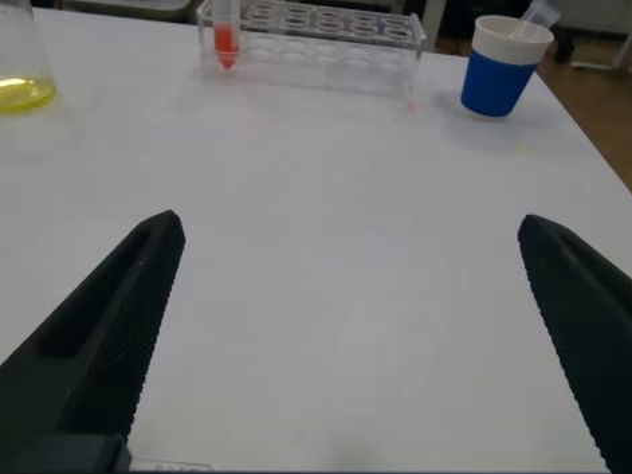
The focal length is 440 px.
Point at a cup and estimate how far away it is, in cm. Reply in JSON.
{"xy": [505, 58], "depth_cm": 43.0}
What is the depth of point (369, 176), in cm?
39.2
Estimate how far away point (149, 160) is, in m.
0.38
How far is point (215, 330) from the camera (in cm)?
26.3
